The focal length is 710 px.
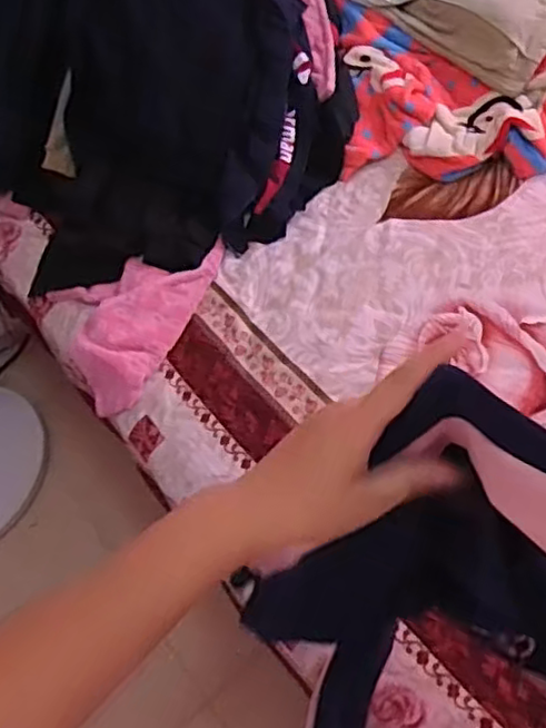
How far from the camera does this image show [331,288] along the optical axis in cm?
124.5

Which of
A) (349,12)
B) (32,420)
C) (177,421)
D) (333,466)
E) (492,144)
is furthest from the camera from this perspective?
(32,420)

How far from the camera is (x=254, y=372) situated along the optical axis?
1197 millimetres

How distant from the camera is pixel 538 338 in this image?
3.694 ft

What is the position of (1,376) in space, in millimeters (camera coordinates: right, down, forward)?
(-672, 24, 1873)

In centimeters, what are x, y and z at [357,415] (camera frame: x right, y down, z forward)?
(4.8, 2.8, 39.8)

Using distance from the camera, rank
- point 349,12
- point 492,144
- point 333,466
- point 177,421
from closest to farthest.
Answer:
point 333,466
point 177,421
point 492,144
point 349,12

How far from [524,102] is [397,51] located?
0.31 m

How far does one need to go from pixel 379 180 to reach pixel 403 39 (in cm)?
37.3

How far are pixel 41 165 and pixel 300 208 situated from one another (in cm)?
50.3

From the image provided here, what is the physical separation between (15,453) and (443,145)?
1.21 meters

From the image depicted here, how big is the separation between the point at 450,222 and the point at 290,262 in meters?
0.31

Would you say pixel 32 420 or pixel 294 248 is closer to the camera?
pixel 294 248

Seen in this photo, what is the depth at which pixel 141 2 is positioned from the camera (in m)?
1.32

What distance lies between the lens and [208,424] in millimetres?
1166

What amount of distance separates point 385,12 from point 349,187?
462 mm

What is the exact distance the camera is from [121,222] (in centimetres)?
133.0

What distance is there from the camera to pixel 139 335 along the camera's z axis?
4.020ft

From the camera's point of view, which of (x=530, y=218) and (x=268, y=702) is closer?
(x=530, y=218)

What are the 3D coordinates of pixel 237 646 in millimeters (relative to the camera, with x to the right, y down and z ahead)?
(-63, 546, 1473)

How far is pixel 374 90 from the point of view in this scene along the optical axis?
4.509ft

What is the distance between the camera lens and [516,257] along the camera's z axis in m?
1.22
